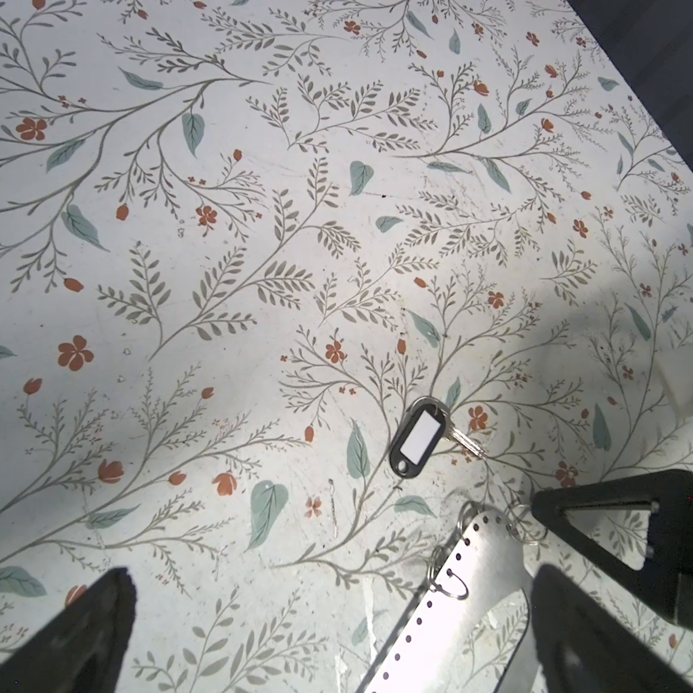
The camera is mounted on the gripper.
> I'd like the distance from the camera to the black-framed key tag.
25.3 centimeters
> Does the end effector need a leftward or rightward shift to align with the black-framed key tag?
Right
